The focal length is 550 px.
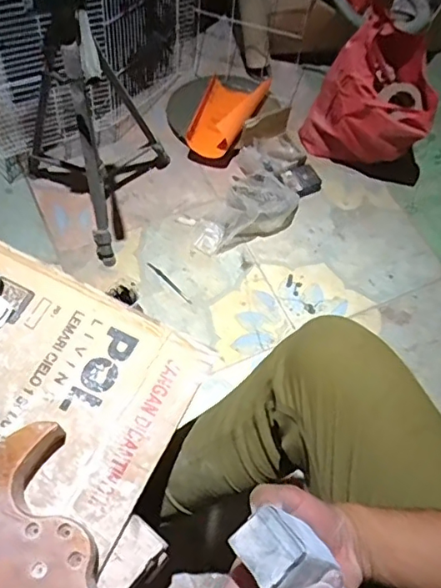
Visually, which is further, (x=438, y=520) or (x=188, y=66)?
(x=188, y=66)

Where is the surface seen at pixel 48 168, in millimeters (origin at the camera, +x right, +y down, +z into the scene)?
(-404, -292, 1310)

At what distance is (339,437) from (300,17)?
46.23 inches

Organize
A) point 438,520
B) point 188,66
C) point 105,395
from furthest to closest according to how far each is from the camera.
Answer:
point 188,66 > point 105,395 > point 438,520

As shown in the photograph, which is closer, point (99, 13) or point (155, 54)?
point (99, 13)

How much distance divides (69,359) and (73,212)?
702 mm

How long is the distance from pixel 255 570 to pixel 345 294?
3.032ft

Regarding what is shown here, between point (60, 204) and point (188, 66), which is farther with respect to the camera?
point (188, 66)

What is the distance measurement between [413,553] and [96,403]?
0.37 metres

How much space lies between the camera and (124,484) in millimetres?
586

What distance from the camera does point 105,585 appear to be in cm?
55.1

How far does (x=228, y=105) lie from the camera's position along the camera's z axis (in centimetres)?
140.6

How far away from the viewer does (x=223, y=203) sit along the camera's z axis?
128.5 cm

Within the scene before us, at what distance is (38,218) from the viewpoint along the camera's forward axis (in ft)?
4.15

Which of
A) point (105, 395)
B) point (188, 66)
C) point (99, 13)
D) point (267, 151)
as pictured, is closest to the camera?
point (105, 395)

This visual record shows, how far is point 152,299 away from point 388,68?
0.72 meters

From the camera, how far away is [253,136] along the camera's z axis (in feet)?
4.17

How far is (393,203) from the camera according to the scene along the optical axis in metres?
1.31

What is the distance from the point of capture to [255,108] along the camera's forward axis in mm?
1450

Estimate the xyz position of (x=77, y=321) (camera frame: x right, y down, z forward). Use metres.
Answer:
(-0.175, 0.034, 0.670)

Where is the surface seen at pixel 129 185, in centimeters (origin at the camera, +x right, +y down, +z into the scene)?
(-21.8, -25.8, 133.3)

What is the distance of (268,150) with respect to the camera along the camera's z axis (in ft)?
4.21

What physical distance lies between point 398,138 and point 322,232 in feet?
0.84
